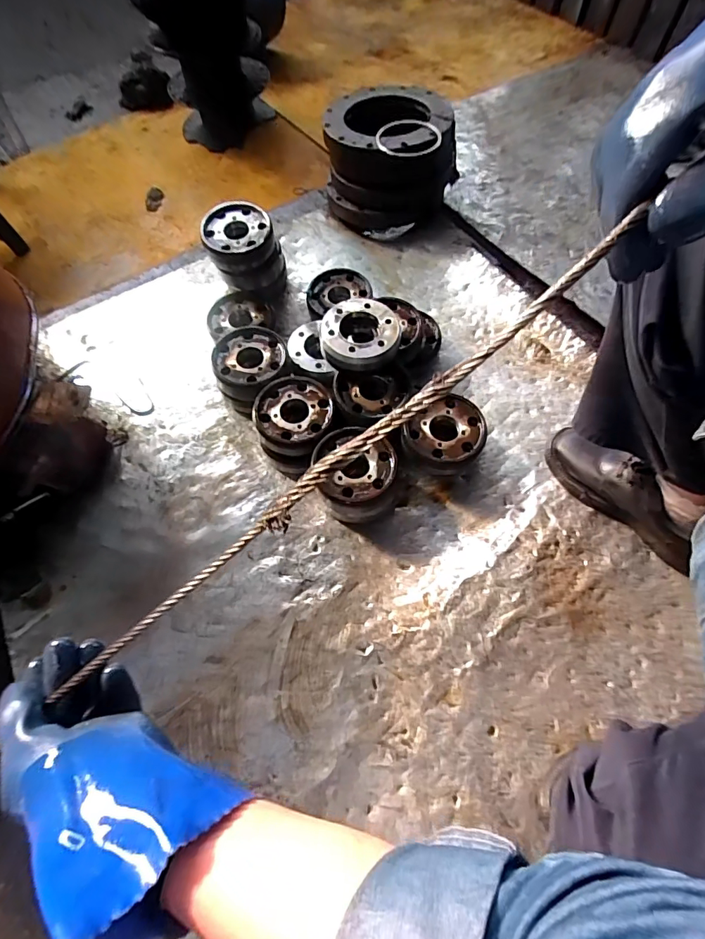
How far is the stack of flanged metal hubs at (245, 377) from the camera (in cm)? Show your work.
Endpoints: (276, 334), (223, 396)
Actual span ≈ 13.5 cm
Apparent span = √((276 − 223)² + (396 − 334)²) = 82 px
Focal length ≈ 440 px
Depth = focal length × actual span / apparent span = 440 × 13.5 / 82 = 72.4 cm
